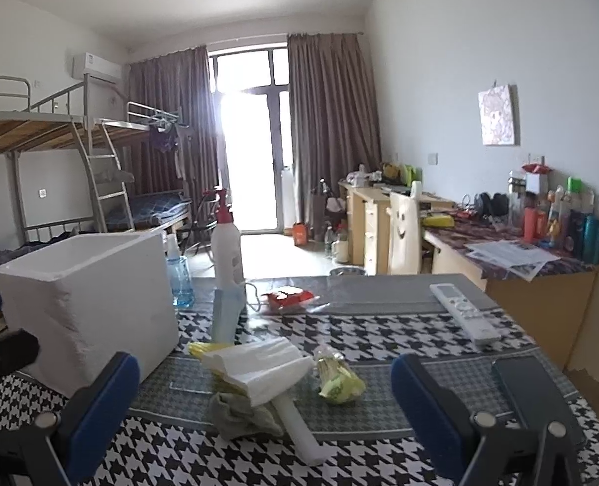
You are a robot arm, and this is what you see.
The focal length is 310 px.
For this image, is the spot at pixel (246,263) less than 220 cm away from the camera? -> no
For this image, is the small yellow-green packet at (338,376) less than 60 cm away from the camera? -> yes
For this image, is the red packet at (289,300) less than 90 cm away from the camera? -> yes
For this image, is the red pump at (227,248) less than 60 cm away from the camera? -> yes
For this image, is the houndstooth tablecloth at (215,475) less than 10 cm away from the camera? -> no
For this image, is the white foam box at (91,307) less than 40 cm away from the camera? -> yes
